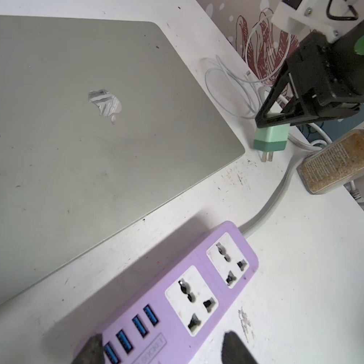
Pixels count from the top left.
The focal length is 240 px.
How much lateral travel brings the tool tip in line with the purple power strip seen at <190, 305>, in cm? Right by 2.1 centimeters.
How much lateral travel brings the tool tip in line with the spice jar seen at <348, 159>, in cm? Right by 24.7 centimeters.
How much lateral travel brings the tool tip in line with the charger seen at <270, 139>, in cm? Right by 13.2 centimeters.
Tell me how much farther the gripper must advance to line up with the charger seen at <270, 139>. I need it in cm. 23.4 centimeters.
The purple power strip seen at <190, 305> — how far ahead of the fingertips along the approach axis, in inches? 2.3 inches.
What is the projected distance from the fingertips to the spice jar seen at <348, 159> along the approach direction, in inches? 9.7 inches.
